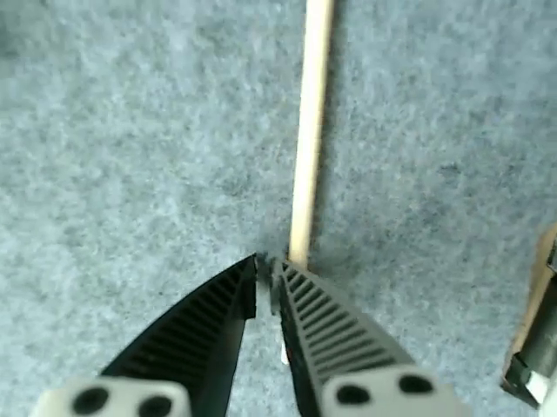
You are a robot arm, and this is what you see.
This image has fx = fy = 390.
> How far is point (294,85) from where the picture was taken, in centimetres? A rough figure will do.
10
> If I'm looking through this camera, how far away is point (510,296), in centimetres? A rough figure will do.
14
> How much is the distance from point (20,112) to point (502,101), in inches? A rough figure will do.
5
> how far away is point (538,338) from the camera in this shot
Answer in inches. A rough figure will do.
6
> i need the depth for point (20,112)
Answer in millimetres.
96
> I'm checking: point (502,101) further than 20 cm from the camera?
No.
